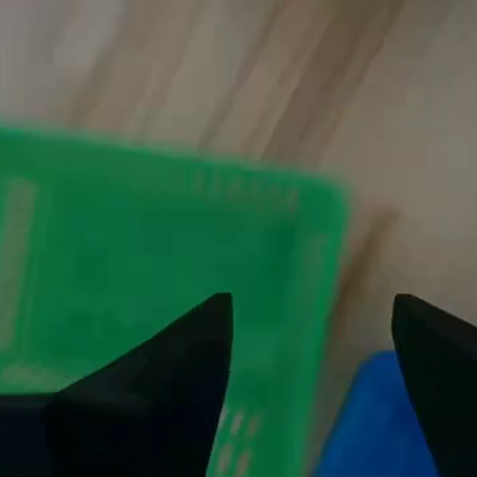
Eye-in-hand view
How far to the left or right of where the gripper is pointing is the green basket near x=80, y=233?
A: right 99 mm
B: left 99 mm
B
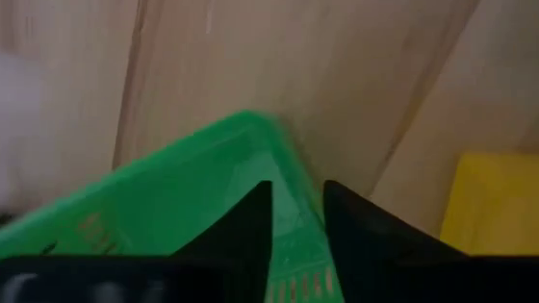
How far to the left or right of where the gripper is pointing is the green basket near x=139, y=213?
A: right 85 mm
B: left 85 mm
B
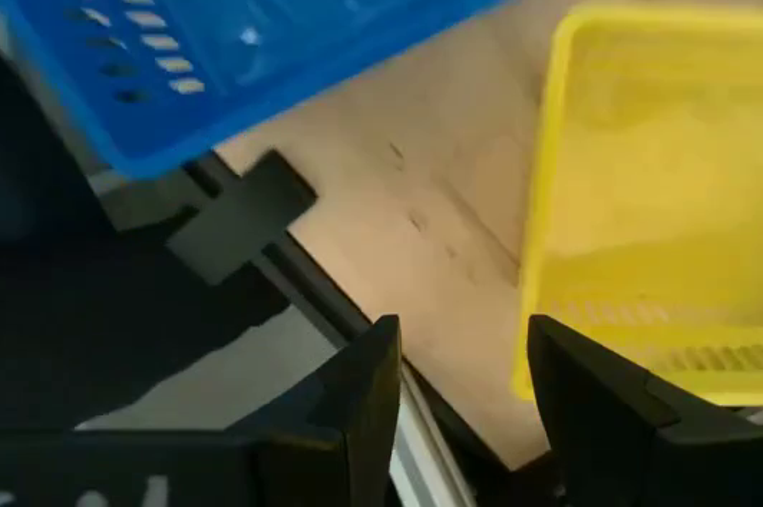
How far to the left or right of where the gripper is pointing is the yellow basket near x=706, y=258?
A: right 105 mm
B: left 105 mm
A
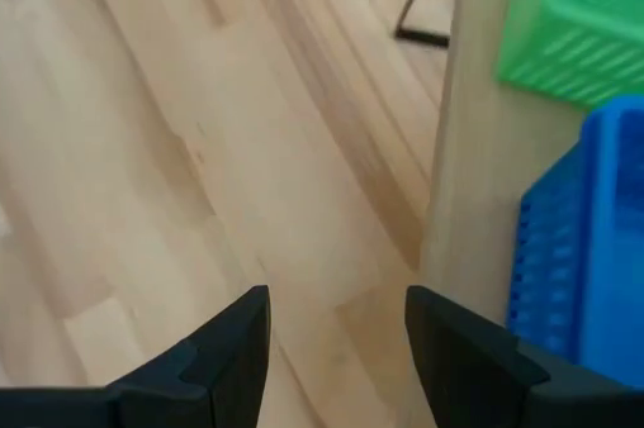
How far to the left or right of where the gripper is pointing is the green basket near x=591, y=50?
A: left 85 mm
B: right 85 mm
B
